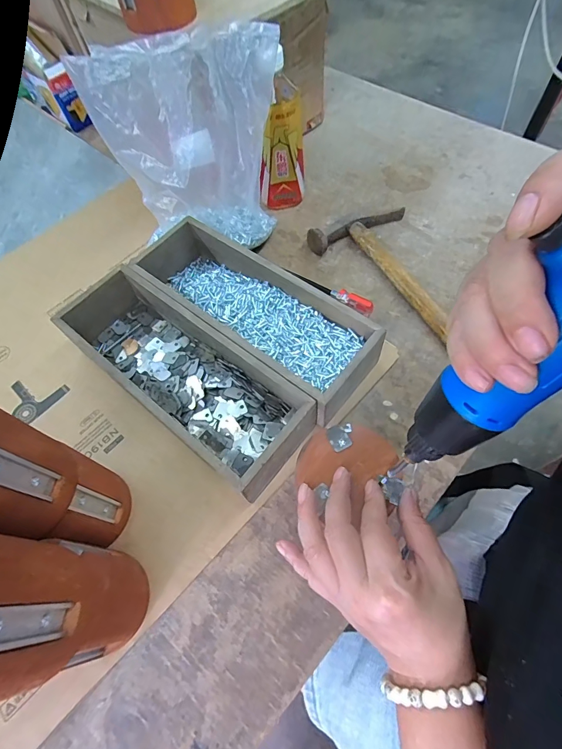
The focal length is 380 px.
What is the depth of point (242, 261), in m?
0.39
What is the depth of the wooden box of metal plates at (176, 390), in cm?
40.0
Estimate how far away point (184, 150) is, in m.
0.39
